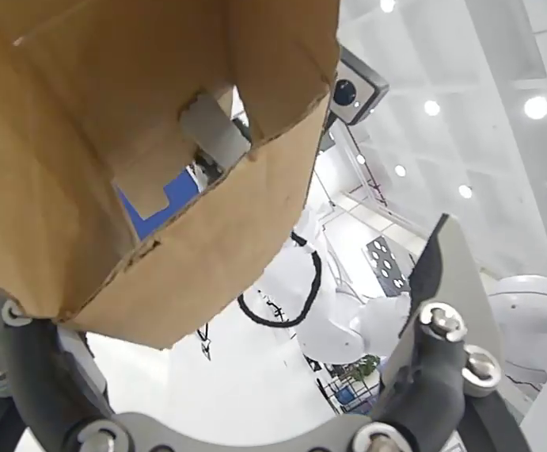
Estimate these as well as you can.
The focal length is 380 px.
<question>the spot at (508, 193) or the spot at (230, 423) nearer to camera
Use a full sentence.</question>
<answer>Of the spot at (508, 193) and the spot at (230, 423), the one in front from the camera's view is the spot at (230, 423).</answer>
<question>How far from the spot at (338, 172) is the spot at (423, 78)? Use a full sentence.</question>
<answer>Going straight from the spot at (423, 78) to the spot at (338, 172) covers 3.14 meters.</answer>
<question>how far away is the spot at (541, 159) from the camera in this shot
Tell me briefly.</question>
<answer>The depth of the spot at (541, 159) is 8.46 meters.</answer>
